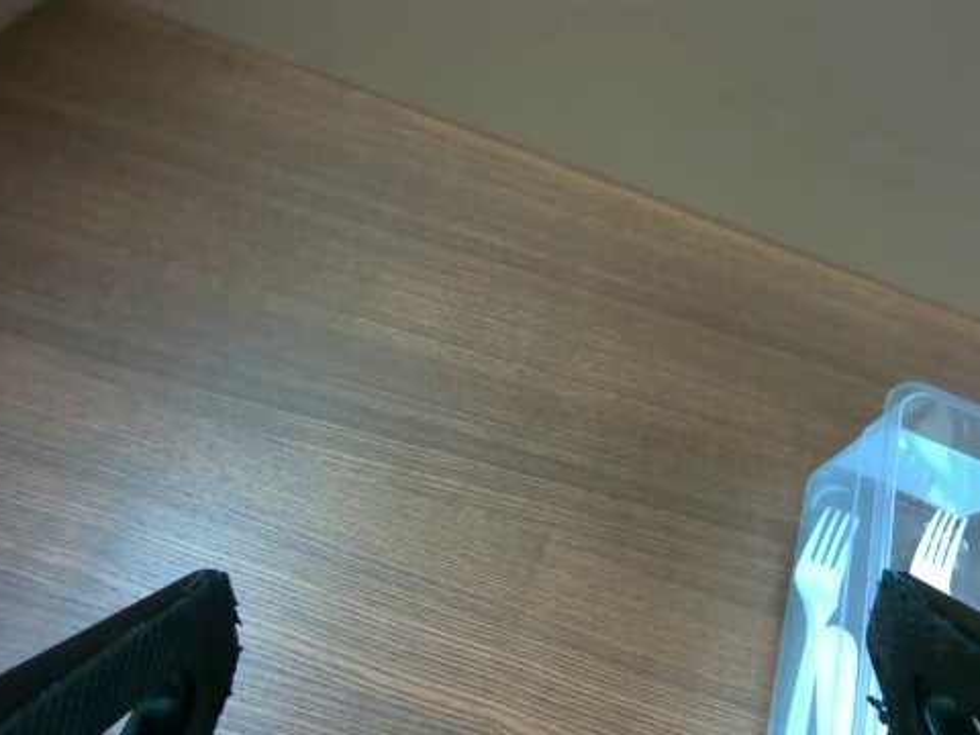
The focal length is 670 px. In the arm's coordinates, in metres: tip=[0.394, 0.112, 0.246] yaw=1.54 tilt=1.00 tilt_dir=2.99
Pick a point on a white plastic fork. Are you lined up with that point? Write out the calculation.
White plastic fork: at (944, 533)
Where the gripper would land, going straight down: (444, 710)
Offset right in the image ≈ 0.301 m
Offset up in the image ≈ 0.104 m
Image right, in the arm's axes = (cos(yaw), sin(yaw)) = (cos(1.54), sin(1.54)) = (0.031, 1.000)
Image up, in the arm's axes = (-sin(yaw), cos(yaw)) = (-1.000, 0.031)
Move = offset right × image right + offset up × image up = 0.301 × (0.031, 1.000) + 0.104 × (-1.000, 0.031) = (-0.095, 0.304) m
New position = tip + move = (0.394, 0.112) + (-0.095, 0.304) = (0.299, 0.416) m
Distance to move = √((-0.095)² + 0.304²) = 0.318 m
Lined up (within 0.02 m)? 0.318 ≥ 0.02, so no
